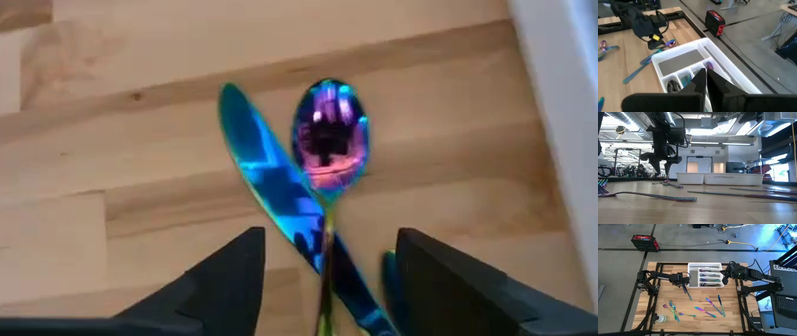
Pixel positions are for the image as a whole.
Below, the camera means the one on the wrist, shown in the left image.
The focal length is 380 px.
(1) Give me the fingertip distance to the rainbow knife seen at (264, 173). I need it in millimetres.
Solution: 54 mm
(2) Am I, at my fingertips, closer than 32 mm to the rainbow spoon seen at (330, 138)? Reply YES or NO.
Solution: NO
